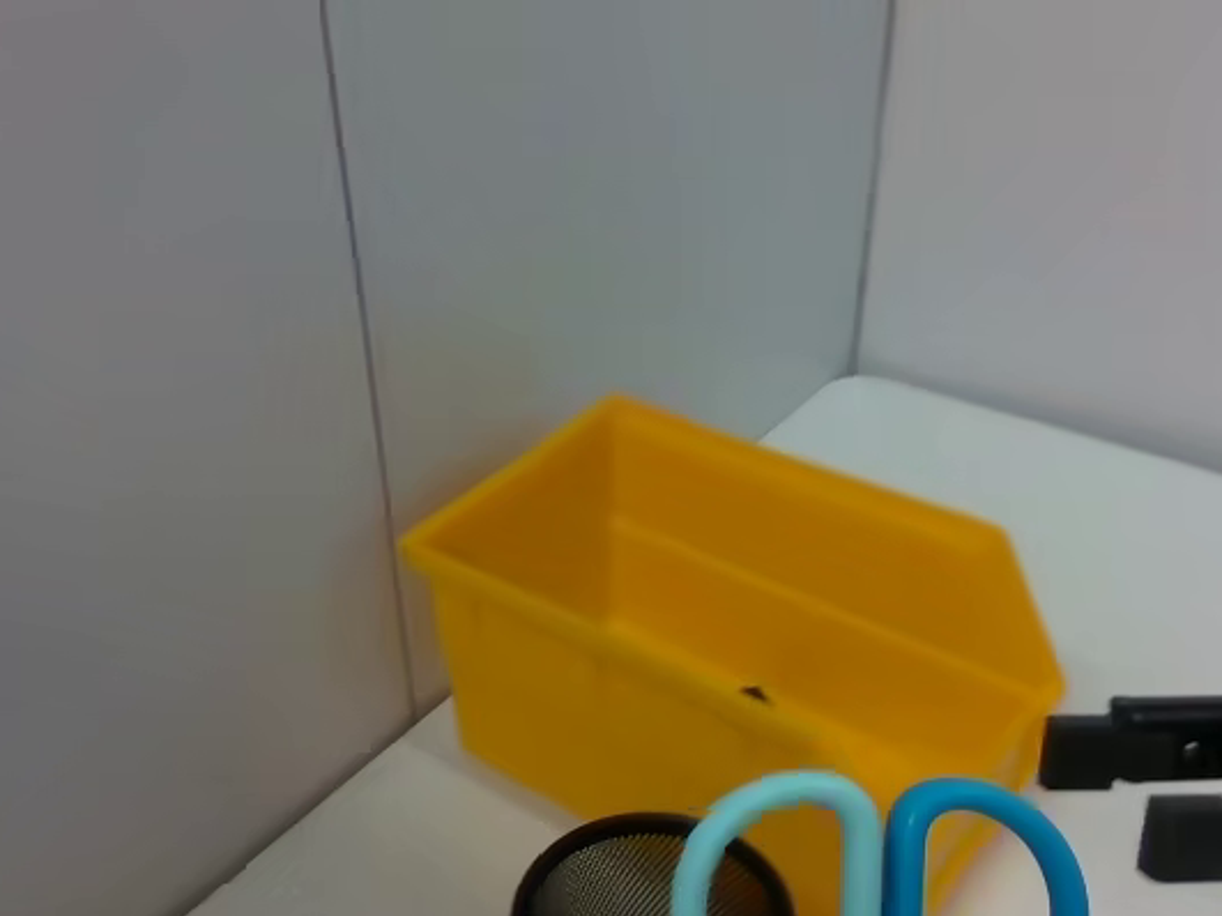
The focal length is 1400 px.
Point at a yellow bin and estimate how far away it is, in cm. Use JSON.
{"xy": [686, 611], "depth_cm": 63.7}
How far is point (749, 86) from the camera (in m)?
0.671
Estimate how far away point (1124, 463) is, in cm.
77.3
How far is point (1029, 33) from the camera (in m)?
0.719
